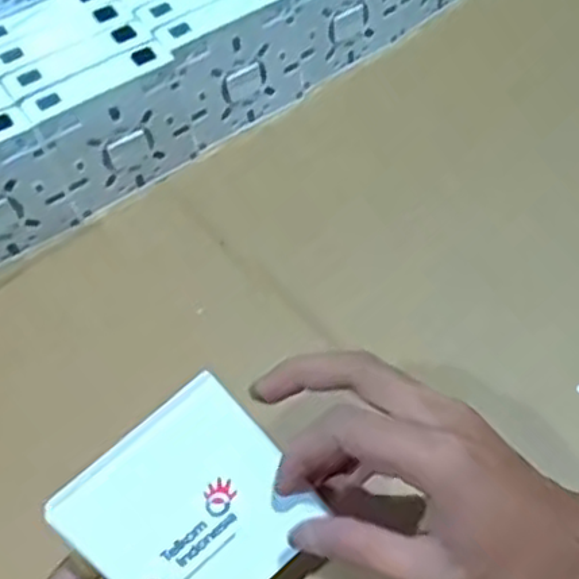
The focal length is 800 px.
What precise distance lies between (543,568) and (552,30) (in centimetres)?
43.9

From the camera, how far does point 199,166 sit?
550mm

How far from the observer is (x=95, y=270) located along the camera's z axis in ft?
1.692

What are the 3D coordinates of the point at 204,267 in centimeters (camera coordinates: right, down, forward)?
(-4.9, -1.2, 51.2)

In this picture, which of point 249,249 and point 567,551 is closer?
point 567,551

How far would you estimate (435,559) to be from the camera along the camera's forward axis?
32.0 centimetres

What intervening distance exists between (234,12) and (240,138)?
0.087 metres

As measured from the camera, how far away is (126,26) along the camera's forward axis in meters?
0.500

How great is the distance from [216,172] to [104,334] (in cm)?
13.3

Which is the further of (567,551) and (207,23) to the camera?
(207,23)

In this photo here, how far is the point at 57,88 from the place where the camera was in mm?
479

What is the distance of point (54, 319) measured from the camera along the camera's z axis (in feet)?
1.643

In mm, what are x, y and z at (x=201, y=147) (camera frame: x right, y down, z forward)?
(-54, -92, 557)

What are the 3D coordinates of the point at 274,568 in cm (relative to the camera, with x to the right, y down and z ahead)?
(-0.5, 12.3, 35.0)

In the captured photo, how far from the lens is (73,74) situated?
1.586 feet

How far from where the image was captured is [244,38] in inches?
20.41

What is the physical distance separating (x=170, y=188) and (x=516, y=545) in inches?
13.09

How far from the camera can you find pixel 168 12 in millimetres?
506

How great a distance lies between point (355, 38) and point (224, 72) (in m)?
0.108
